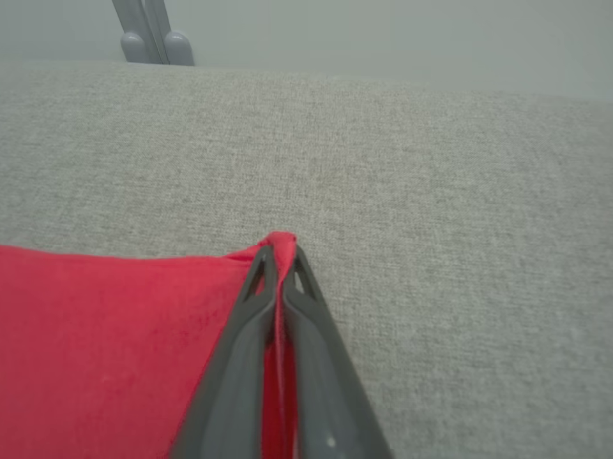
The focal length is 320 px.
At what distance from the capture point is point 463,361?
0.107 meters

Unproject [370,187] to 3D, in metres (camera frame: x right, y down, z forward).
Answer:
(0.028, -0.019, 0.145)

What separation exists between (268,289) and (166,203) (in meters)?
0.071

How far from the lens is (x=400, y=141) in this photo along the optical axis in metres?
0.166

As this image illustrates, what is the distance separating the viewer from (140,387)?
0.087 m

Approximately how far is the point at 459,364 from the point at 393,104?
141mm

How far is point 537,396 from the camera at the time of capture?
0.342 feet

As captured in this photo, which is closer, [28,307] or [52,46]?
[28,307]

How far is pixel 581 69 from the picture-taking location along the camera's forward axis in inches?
19.62

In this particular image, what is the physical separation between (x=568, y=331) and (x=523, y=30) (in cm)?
50.2

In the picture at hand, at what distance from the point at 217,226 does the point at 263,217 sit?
19mm

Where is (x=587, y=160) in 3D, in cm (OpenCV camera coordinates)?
(14.4, -3.6, 17.5)

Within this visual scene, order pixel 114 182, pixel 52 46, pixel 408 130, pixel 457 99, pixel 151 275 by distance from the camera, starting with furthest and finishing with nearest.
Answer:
pixel 52 46
pixel 457 99
pixel 408 130
pixel 114 182
pixel 151 275

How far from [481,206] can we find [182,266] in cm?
12.8

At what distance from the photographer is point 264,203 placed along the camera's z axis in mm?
132

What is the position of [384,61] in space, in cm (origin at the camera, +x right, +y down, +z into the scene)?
(11.8, -25.6, 49.0)

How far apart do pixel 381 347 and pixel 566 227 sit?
0.103 m

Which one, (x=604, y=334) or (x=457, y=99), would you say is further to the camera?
(x=457, y=99)

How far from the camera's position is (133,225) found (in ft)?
0.388

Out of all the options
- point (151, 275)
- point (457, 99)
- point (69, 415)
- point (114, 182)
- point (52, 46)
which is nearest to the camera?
point (69, 415)

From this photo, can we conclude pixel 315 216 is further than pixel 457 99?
No

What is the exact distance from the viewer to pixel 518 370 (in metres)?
0.108

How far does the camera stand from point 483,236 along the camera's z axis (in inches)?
5.38
